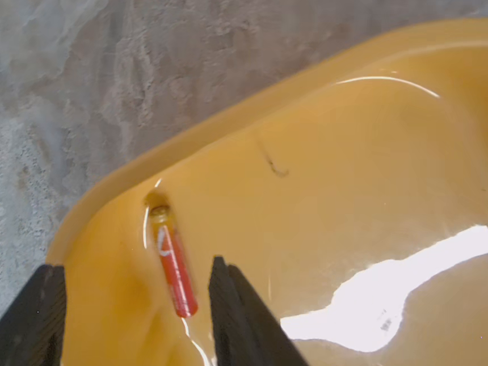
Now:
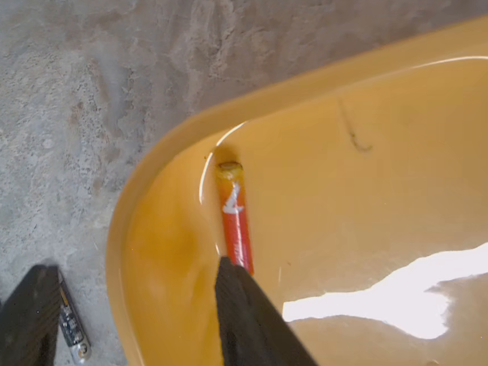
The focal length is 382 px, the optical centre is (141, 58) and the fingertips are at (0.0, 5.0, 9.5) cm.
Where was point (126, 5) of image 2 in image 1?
[55, 70]
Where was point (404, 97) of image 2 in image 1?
[308, 122]
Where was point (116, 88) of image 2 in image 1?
[56, 149]
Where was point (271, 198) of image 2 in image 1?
[207, 234]
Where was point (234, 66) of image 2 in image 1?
[159, 113]
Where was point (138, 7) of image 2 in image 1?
[66, 71]
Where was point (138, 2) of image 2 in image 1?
[65, 66]
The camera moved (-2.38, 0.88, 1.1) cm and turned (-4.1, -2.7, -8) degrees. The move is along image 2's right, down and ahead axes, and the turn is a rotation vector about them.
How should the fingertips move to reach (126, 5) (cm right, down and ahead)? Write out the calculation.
In image 1: (55, 70)
Lens distortion: small
With the camera's turn undone = (55, 70) rotated by (4.1, 2.7, 8) degrees = (75, 32)
Disparity in x = 75 - 126 = -51 px
Pixels from centre = 75 - 141 = -66 px
Depth = (focal length * move right - pixels from centre * move ahead) / disparity = (382 * (-2.38) - (-66) * 1.1) / (-51) = (-909.16 - (-72.6)) / (-51) = -836.56 / (-51) = 16.4 cm
Right of the camera ~ -0.6 cm
Down from the camera ~ -2.1 cm
From the fingertips = (right, down, depth) - fingertips = (-0.6, -2.1, 16.4) - (0.0, 5.0, 9.5) = (-0.6, -7.1, 6.9) cm
If I closed now, would that point be between the fingertips? no
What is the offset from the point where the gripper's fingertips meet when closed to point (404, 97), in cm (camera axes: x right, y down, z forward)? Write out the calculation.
In image 1: (308, 122)
Lens distortion: small
With the camera's turn undone = (308, 122) rotated by (4.1, 2.7, 8) degrees = (319, 119)
Disparity in x = 319 - 404 = -85 px
Pixels from centre = 319 - 141 = 178 px
Depth = (focal length * move right - pixels from centre * move ahead) / disparity = (382 * (-2.38) - 178 * 1.1) / (-85) = (-909.16 - 195.8) / (-85) = -1104.96 / (-85) = 13.0 cm
Right of the camera = (x - centre x) * depth / focal length = (404 - 141) * 13.0 / 382 = 9.0 cm
Down from the camera = (y - centre y) * depth / focal length = (97 - 58) * 13.0 / 382 = 1.3 cm
From the fingertips = (right, down, depth) - fingertips = (9.0, 1.3, 13.0) - (0.0, 5.0, 9.5) = (9.0, -3.7, 3.5) cm
If I closed now, would that point be between the fingertips? no
